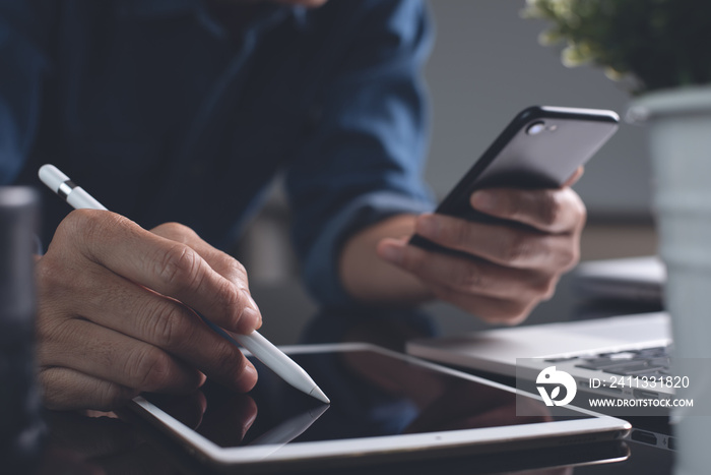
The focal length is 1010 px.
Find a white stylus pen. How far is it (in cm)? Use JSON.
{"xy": [244, 340], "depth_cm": 44.9}
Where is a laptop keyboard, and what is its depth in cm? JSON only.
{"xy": [626, 362], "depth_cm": 48.1}
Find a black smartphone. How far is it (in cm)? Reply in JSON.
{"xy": [530, 157], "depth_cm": 54.8}
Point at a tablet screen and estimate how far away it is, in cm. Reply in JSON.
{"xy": [350, 408], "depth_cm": 44.6}
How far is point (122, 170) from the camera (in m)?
0.884
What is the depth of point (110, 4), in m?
0.833
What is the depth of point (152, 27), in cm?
83.7
